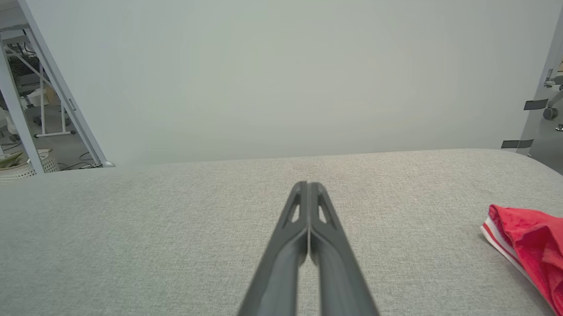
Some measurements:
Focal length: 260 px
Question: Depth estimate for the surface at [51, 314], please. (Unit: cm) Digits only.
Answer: 24.3

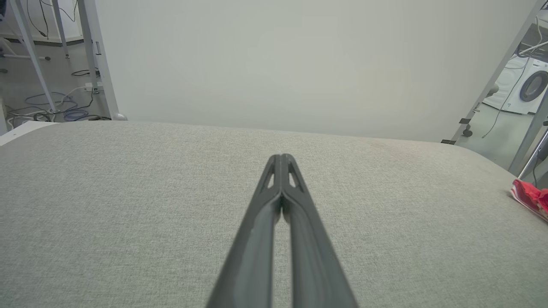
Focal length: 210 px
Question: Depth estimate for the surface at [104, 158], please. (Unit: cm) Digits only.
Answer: 30.4

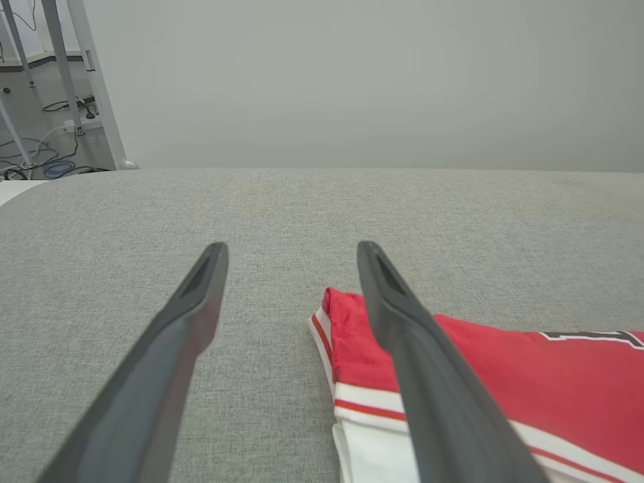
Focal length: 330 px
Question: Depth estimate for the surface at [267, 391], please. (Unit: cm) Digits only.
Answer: 19.3

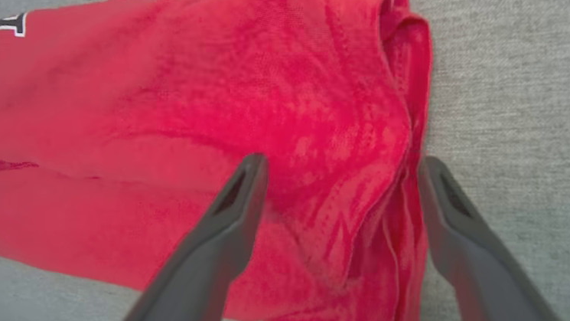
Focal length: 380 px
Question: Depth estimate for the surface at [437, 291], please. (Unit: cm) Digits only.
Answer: 12.9

